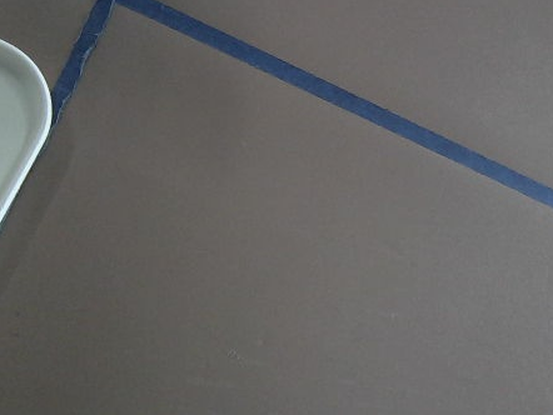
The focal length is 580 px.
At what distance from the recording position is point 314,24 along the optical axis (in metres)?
0.312

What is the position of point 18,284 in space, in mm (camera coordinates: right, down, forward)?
(-124, 37, 285)

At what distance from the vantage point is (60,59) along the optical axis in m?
0.291

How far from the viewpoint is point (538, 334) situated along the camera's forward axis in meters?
0.328

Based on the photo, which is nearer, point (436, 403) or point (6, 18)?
point (6, 18)

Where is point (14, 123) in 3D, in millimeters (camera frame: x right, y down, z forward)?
(-125, -40, 282)

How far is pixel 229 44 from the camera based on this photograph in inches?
11.98

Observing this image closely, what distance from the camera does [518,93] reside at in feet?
1.084

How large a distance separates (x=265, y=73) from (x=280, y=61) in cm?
1.0

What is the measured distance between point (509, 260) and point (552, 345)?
5.5 centimetres

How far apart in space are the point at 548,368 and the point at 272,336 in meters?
0.161

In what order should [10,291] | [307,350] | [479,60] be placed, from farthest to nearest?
[479,60], [307,350], [10,291]

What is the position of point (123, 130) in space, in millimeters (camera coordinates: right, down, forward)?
(-77, -39, 295)

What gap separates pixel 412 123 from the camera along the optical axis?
1.048 feet

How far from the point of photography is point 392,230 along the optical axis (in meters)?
0.316

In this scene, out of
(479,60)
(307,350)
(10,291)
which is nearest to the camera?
(10,291)

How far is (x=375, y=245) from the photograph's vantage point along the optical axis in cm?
31.4

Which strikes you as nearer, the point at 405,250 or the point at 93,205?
the point at 93,205

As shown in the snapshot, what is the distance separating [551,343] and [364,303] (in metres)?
0.114

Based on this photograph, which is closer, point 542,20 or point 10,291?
point 10,291

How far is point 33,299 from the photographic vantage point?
0.286m

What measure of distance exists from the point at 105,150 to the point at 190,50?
0.221ft

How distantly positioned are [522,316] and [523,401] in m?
0.047
